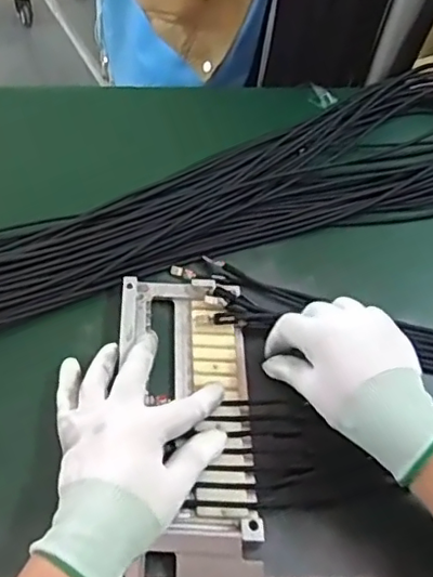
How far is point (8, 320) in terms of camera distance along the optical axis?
0.48m

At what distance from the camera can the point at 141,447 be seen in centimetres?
40.2

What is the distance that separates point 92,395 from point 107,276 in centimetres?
11.7

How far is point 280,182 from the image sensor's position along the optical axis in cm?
59.6

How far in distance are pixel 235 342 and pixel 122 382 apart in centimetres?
10.3

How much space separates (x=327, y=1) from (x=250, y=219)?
0.28 metres

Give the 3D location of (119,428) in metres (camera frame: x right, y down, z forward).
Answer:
(-0.066, 0.092, 0.409)

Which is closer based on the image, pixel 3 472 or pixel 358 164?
pixel 3 472

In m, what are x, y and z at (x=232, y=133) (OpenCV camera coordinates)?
(0.016, -0.178, 0.693)

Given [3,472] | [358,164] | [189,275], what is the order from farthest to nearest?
1. [358,164]
2. [189,275]
3. [3,472]

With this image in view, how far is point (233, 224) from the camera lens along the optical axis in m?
0.57

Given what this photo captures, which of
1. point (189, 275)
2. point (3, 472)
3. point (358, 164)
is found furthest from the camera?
point (358, 164)

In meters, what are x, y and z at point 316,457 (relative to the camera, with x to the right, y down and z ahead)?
(0.066, 0.116, 0.451)

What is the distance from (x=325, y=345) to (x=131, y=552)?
188mm

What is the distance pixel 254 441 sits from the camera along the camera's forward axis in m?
0.46

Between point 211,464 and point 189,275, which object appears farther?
point 189,275

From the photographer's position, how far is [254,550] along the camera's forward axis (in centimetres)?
41.9

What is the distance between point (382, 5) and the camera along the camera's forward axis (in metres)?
0.65

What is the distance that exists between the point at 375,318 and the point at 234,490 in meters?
0.16

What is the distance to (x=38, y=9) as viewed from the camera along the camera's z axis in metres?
1.89

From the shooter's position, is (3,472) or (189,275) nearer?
(3,472)

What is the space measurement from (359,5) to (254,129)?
0.17 m

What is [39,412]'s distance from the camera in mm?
442
